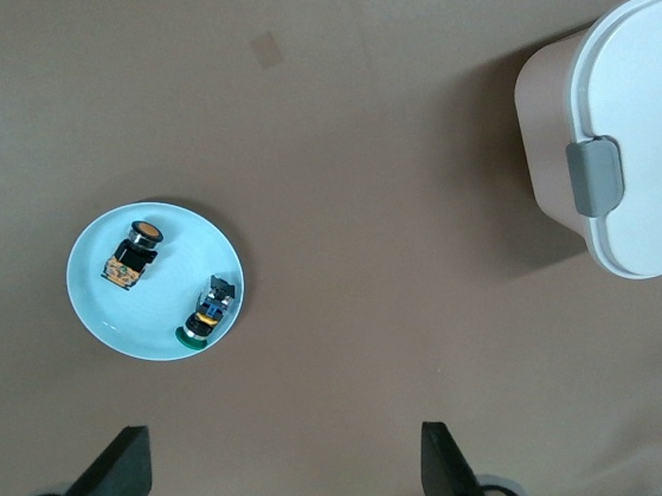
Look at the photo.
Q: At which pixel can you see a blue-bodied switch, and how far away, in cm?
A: not in frame
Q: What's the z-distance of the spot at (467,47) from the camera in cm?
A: 48.0 cm
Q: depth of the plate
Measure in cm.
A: 50.3 cm
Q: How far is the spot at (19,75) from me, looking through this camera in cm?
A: 42.6 cm
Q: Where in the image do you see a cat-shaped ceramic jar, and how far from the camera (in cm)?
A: cat-shaped ceramic jar not visible
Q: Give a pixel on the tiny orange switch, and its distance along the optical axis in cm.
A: no tiny orange switch in this image
